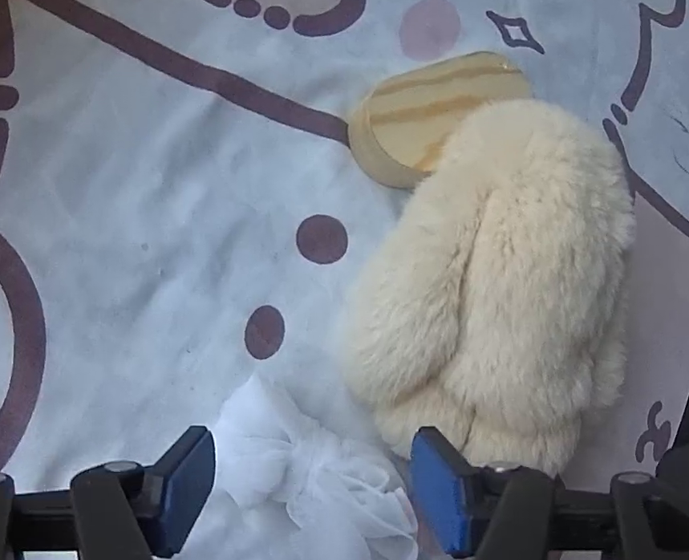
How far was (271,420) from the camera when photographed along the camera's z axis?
0.196m

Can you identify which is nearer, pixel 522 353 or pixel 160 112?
pixel 522 353

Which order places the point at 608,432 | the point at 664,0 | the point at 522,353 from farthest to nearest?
1. the point at 664,0
2. the point at 608,432
3. the point at 522,353

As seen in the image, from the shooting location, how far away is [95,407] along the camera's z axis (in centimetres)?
20.0

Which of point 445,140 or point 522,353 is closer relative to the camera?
point 522,353

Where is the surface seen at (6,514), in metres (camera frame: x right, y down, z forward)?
(-0.051, 0.036, 0.076)

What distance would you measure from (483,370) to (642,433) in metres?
0.163

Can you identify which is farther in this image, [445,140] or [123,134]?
[445,140]

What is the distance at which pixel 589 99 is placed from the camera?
1.045 ft

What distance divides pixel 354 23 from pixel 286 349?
15.5 centimetres

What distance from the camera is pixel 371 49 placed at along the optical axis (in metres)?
0.266

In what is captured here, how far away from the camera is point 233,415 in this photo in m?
0.199

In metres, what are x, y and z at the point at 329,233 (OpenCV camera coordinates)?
(-0.006, -0.019, 0.243)

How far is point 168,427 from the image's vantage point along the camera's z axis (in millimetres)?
208

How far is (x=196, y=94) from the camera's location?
233mm

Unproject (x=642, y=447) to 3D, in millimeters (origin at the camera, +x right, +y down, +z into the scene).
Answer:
(166, 91, 294)

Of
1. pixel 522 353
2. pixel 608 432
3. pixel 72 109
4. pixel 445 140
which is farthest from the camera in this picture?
pixel 608 432

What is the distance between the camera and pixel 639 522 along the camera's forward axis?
0.078 m

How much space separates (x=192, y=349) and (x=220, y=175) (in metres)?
0.069

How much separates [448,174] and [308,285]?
0.070 metres

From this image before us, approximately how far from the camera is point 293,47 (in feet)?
0.827

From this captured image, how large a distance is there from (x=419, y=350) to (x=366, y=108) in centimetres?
10.1

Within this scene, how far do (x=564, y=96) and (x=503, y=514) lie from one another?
0.282 metres
